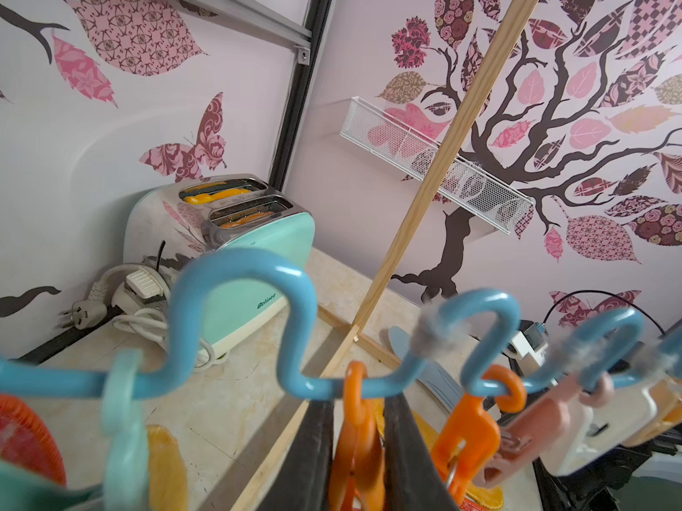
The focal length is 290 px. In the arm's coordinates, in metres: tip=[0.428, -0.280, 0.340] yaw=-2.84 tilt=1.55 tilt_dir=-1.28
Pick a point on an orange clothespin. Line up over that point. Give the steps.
Orange clothespin: pixel (359, 446)
Going straight down, the gripper lands at: (353, 406)
Gap right in the image ≈ -0.001 m
Gap up in the image ≈ -0.017 m
Image right, in the arm's axes = (cos(yaw), sin(yaw)) = (cos(-2.84), sin(-2.84)) = (-0.955, -0.297)
Image up, in the arm's axes = (-sin(yaw), cos(yaw)) = (0.297, -0.955)
Move = gap right × image right + gap up × image up = -0.001 × (-0.955, -0.297) + (-0.017) × (0.297, -0.955) = (-0.004, 0.017) m
Target = tip + move = (0.428, -0.280) + (-0.004, 0.017) = (0.424, -0.263) m
Distance to move = √((-0.004)² + 0.017²) = 0.017 m
Lined up to begin with (within 0.02 m)? 0.017 < 0.02, so yes
